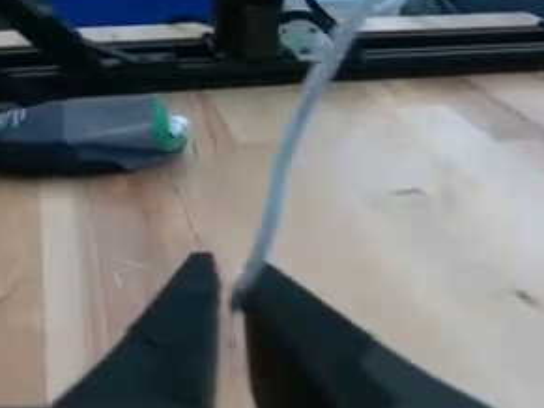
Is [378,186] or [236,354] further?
[378,186]

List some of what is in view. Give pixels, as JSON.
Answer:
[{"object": "white cord", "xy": [251, 268]}]

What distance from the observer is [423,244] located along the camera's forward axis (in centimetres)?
32.7

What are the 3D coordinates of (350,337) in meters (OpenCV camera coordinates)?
(0.009, 0.016, 0.078)

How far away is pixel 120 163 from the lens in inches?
13.87

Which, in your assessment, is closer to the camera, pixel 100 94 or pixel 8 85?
pixel 8 85

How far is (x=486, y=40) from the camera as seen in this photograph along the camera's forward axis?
1.992 ft

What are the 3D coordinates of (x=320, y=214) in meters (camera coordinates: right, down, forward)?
(0.025, 0.005, 0.341)

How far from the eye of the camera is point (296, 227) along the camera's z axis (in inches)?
12.93

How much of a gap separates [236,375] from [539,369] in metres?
0.121

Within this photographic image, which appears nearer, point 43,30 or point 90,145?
point 90,145

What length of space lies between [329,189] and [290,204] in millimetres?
29

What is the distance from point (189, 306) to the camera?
83mm

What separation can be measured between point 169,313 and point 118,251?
0.223 m

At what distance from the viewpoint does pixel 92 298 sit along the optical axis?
262 mm

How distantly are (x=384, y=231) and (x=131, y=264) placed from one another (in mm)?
135

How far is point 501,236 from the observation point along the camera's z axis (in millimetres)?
342

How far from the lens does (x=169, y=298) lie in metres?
0.085
